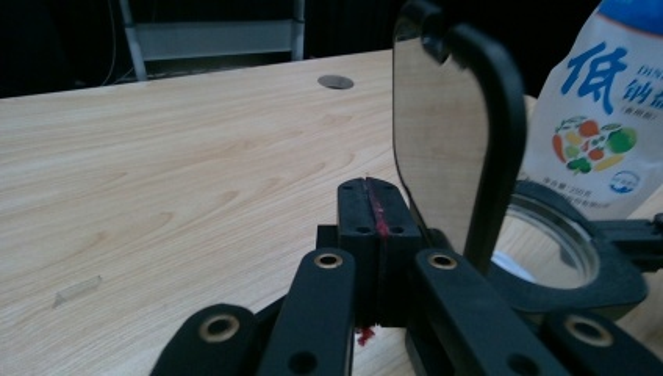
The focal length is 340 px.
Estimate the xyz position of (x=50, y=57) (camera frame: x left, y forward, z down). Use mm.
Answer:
(967, 1159, -451)

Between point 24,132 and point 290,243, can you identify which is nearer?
point 290,243

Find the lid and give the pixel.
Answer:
(449, 133)

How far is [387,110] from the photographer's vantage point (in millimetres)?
409

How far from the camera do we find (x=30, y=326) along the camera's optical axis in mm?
172

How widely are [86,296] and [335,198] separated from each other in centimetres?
17.2

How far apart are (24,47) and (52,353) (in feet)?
4.73

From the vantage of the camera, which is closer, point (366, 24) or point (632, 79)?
point (632, 79)

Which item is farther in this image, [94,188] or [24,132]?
[24,132]

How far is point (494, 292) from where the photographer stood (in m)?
0.06

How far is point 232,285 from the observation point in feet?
0.67

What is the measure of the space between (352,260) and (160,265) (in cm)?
17.8

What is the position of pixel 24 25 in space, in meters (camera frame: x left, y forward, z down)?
(1.004, 1.104, -0.530)

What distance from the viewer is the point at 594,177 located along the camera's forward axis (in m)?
0.26

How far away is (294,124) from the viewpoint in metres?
0.36

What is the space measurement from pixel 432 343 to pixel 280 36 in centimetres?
172.6

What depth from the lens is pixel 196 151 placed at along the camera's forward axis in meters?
0.30

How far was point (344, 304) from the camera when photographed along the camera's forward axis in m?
0.06
